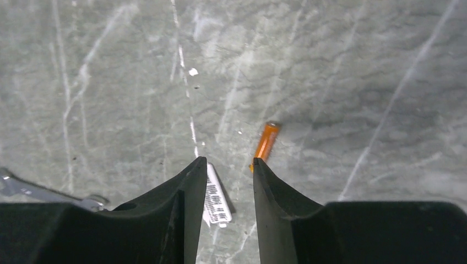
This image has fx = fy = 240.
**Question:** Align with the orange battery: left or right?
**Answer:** Right.

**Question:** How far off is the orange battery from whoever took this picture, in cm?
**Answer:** ~18 centimeters.

